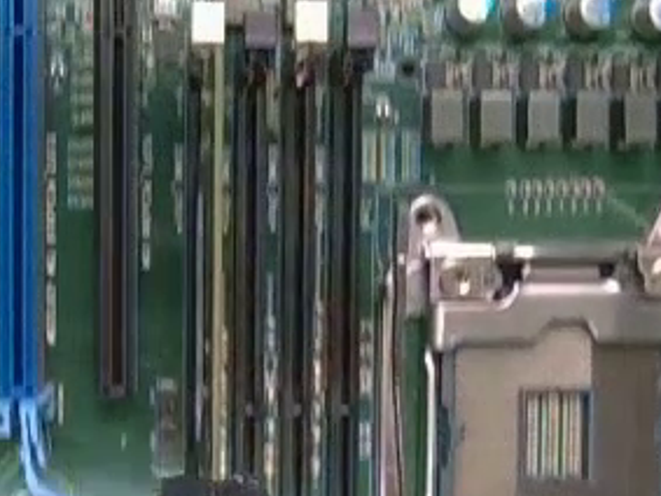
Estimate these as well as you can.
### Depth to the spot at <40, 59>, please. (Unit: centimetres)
18 cm

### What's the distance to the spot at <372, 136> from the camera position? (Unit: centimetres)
20 cm

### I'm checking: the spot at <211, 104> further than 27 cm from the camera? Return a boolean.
False

